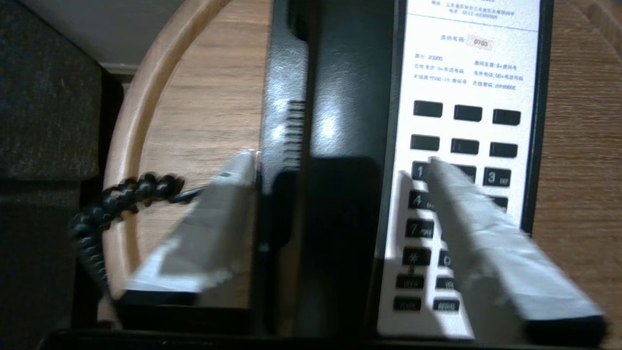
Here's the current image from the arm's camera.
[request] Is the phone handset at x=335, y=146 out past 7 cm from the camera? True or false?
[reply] true
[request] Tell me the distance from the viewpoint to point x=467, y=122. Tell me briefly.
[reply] 18.0 cm.
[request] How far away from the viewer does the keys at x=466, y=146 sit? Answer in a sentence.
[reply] I'd say 18.0 cm.
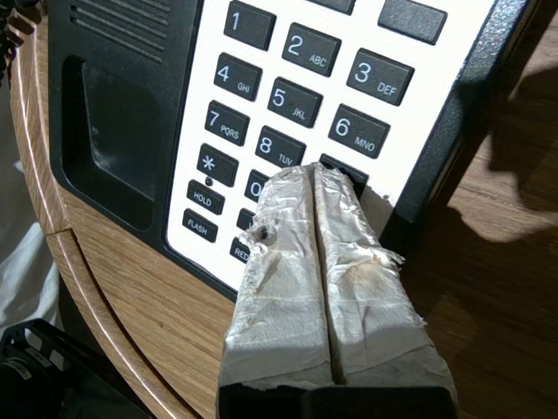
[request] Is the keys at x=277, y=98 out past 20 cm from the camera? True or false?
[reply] false
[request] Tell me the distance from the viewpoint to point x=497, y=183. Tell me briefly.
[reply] 13.6 cm.
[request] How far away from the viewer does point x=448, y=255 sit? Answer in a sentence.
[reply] I'd say 14.7 cm.
